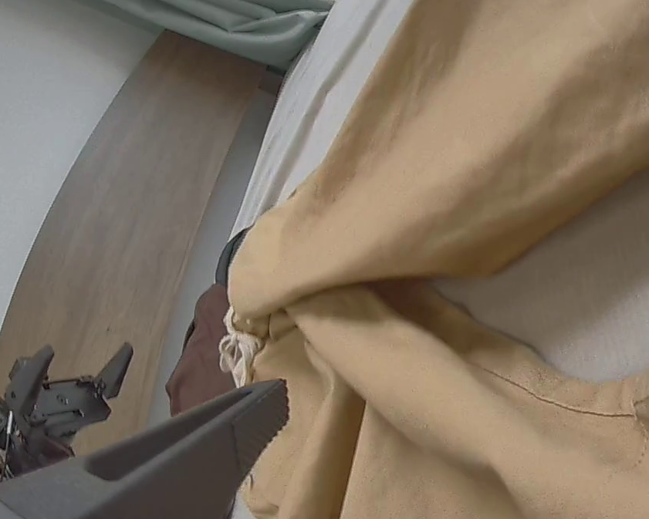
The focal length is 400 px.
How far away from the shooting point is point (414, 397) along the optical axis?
0.128 metres

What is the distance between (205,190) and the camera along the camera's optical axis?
1.181 m

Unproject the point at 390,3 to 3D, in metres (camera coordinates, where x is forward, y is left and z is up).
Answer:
(0.449, -0.067, 0.326)

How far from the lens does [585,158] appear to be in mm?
77

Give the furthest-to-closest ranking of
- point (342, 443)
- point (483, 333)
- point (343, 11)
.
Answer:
point (343, 11) → point (342, 443) → point (483, 333)

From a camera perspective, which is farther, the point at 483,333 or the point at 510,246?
the point at 483,333

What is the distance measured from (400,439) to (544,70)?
154mm

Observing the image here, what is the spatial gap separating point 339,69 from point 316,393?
1.465 feet

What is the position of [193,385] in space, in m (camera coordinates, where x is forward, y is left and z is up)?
(0.575, 0.186, -0.174)

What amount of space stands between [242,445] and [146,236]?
1.095 metres

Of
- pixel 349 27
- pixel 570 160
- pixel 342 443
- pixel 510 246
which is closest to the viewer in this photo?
pixel 570 160

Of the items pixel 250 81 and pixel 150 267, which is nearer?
pixel 150 267

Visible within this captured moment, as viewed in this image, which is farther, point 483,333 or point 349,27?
point 349,27

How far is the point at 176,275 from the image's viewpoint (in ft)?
3.537

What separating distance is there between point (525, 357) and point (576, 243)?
0.042m

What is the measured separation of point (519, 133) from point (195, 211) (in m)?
1.141

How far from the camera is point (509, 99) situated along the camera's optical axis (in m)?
0.096

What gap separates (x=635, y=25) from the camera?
0.198ft

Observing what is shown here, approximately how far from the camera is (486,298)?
14.9cm

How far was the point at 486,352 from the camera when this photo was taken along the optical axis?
0.135 metres

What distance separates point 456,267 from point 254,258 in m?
0.272

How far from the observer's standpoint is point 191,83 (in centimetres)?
127.0

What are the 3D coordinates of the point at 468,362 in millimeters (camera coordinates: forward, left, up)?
(138, -49, -38)
